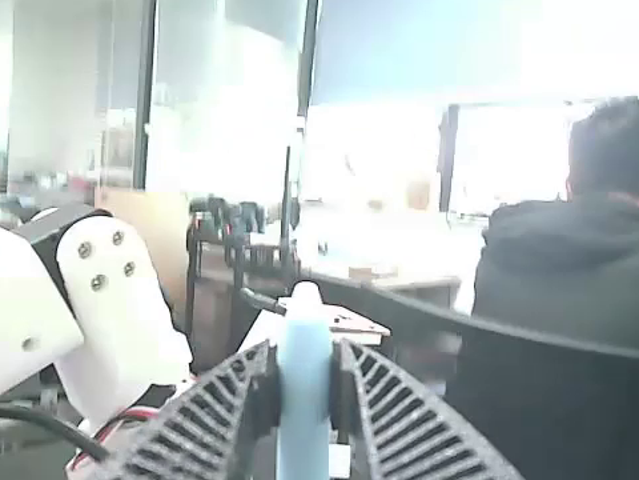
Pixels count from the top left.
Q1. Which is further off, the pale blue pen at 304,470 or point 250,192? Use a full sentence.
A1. From the camera's viewpoint, the farther of the pale blue pen at 304,470 and point 250,192 is point 250,192.

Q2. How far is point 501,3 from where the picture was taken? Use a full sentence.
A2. Relative to the camera, point 501,3 sits at a depth of 2.77 metres.

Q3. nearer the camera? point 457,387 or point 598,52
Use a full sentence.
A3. Of the two, point 457,387 and point 598,52, the one nearest the camera is point 457,387.

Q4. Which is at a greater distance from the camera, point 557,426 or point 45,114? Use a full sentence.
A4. Of point 557,426 and point 45,114, the more remote from the camera is point 45,114.

